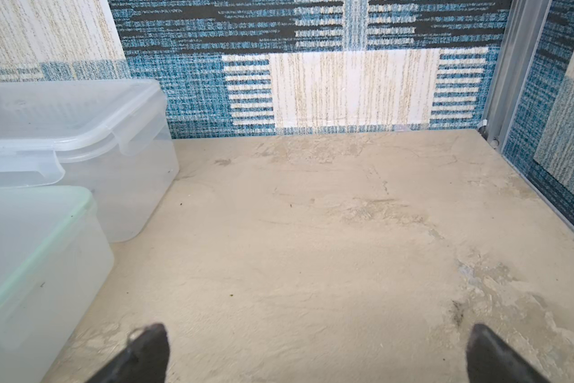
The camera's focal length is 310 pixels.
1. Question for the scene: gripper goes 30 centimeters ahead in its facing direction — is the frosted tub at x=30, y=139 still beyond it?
No
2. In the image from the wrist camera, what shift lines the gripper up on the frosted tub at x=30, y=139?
Just 22.7 centimeters to the left and 0.4 centimeters up.
